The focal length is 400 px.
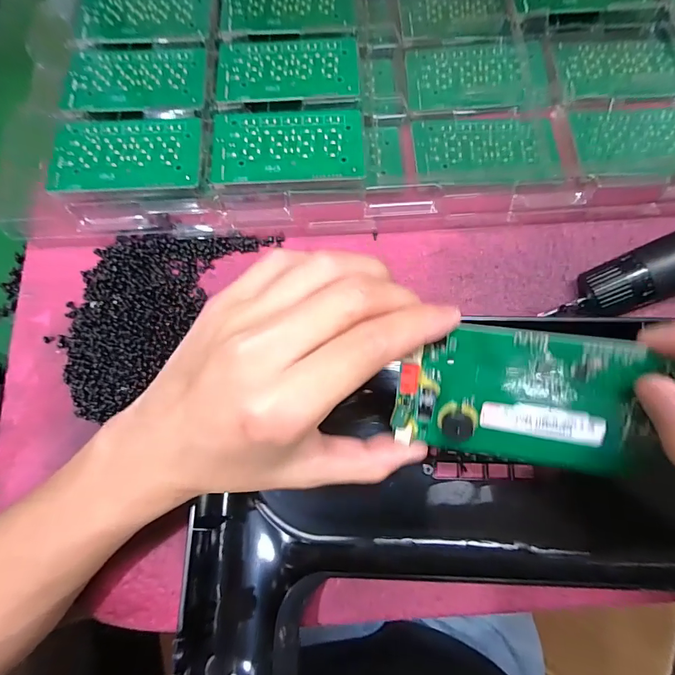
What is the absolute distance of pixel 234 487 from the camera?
0.169 meters

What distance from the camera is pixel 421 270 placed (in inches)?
11.16

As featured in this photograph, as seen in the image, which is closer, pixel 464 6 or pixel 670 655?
pixel 464 6

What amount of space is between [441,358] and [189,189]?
8.43 inches

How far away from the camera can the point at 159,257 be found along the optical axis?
11.34 inches

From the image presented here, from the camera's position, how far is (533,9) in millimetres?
310

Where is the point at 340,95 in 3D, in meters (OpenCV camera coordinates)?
(0.002, -0.178, 0.294)

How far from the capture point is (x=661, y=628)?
0.454 meters

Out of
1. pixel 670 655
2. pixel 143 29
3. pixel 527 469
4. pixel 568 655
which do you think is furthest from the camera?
pixel 568 655

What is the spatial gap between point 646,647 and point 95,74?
2.586 ft

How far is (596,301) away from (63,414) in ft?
1.160

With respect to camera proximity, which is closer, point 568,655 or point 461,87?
point 461,87

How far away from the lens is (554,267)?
0.921 ft

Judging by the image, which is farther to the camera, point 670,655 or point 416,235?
point 670,655

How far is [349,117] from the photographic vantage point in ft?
0.953

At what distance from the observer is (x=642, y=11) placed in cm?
30.8

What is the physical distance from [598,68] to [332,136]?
217mm

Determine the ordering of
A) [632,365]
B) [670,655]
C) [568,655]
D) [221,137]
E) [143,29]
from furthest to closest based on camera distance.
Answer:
[568,655] → [670,655] → [143,29] → [221,137] → [632,365]

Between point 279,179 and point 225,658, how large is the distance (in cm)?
29.2

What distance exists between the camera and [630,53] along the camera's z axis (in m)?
0.314

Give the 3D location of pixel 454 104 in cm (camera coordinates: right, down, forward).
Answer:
(9.0, -17.8, 30.7)

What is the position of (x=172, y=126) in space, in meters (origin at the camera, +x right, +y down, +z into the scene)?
(-0.120, -0.153, 0.290)

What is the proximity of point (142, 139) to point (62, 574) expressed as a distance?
0.273m
